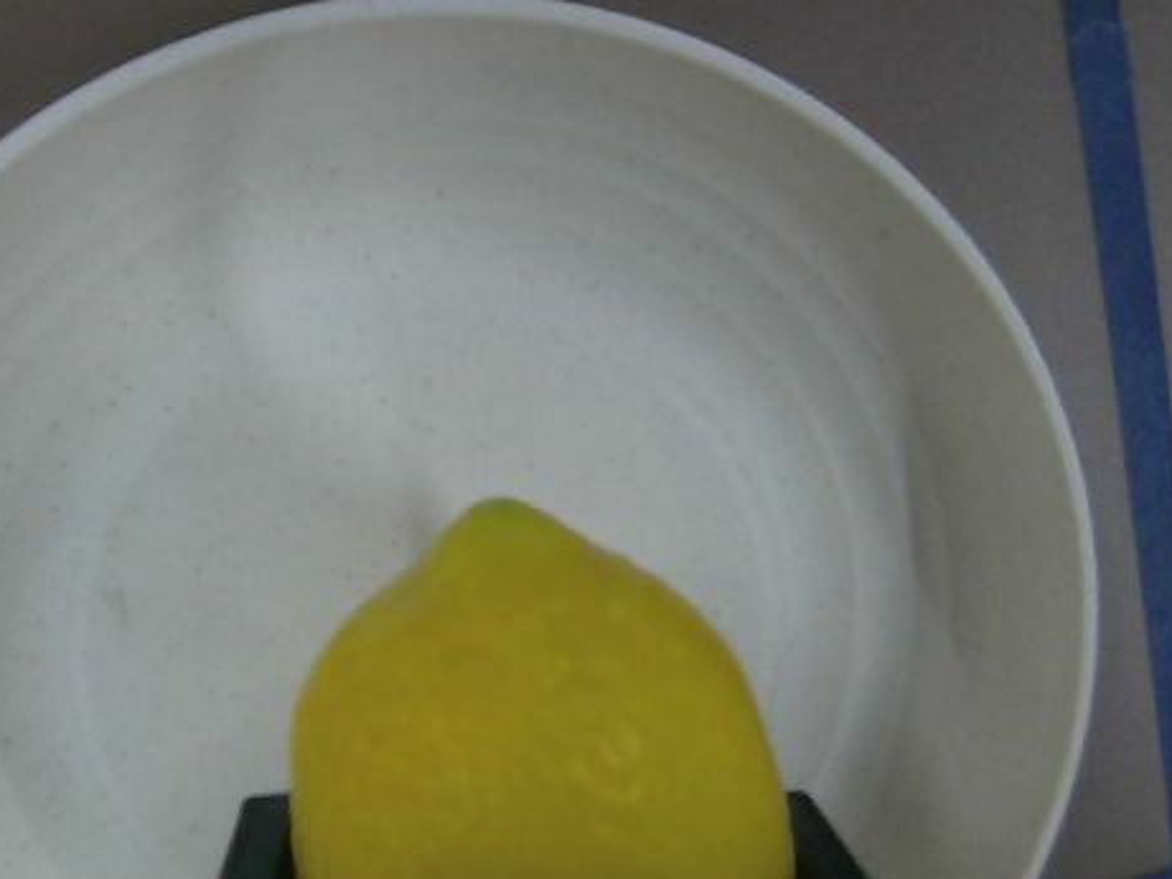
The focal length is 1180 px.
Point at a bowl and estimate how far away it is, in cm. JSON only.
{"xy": [339, 273], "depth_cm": 17.9}
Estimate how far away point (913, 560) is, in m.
0.20
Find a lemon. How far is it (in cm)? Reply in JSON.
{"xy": [542, 844], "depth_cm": 12.2}
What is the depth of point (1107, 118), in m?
0.19
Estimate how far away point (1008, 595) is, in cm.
18.8
